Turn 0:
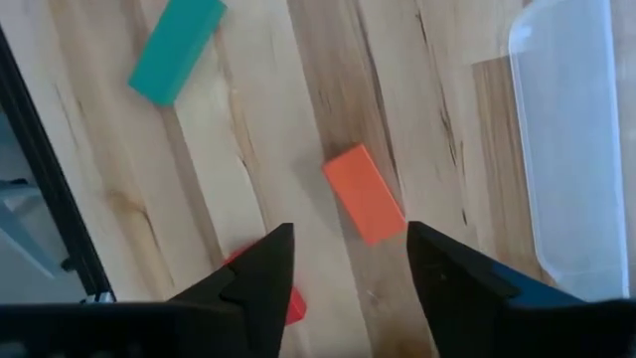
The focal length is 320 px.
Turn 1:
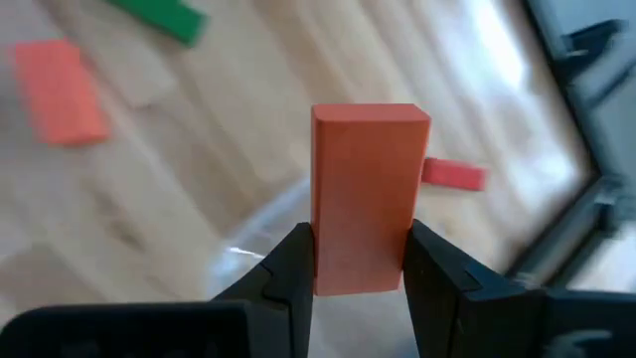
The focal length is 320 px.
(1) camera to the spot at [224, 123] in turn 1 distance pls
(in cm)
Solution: 26.3
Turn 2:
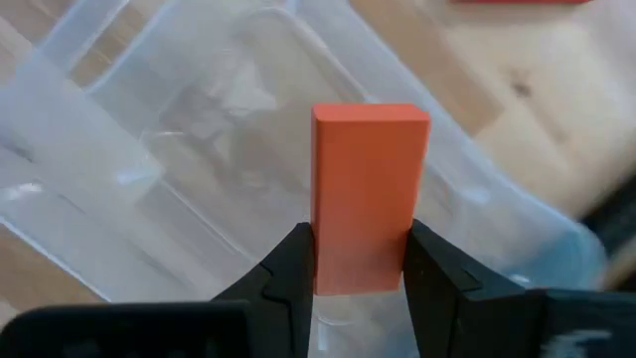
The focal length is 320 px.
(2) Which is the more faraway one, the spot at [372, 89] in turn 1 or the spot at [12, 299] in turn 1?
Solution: spot at [372, 89] in turn 1
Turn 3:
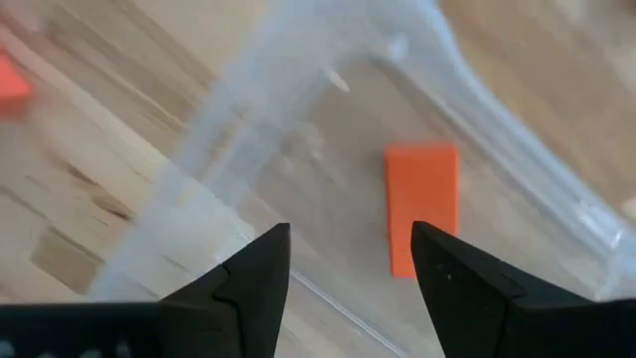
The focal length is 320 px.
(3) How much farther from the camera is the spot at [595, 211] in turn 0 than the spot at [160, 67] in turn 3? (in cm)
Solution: 5.7
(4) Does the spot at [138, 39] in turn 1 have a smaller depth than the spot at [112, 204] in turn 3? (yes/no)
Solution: No.
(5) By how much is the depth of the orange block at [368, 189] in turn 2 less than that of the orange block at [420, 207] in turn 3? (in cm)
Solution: 6.5
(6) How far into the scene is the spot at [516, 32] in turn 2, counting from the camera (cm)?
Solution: 18.5
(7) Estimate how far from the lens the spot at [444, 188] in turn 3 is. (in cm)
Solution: 14.9
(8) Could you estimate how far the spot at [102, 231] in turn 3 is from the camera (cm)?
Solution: 19.6
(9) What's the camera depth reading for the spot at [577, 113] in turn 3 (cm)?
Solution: 13.5
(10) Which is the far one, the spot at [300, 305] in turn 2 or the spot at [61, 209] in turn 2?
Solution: spot at [61, 209] in turn 2
